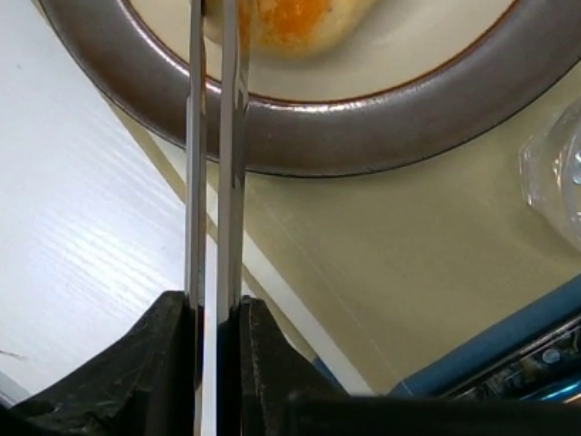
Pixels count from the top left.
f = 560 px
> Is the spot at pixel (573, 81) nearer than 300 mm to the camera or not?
Yes
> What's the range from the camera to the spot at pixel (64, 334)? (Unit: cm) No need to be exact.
25 cm
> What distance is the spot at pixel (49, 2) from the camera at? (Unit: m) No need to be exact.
0.20 m
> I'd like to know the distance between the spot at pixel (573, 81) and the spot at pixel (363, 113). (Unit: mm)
76 mm
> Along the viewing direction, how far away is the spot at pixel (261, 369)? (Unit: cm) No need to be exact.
9 cm
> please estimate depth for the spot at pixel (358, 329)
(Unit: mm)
231 mm
